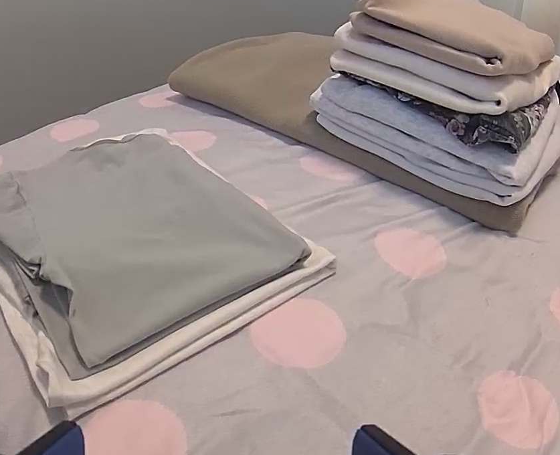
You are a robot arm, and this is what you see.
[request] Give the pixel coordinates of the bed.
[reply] 463,330
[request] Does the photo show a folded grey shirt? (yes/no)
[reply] yes
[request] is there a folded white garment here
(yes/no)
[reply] yes
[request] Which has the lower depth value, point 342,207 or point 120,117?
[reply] Point 342,207, I think.
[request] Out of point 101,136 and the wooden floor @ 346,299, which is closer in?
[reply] I'd need a view that shows the wooden floor, and this one doesn't.
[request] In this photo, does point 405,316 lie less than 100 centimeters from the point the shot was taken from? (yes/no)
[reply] yes
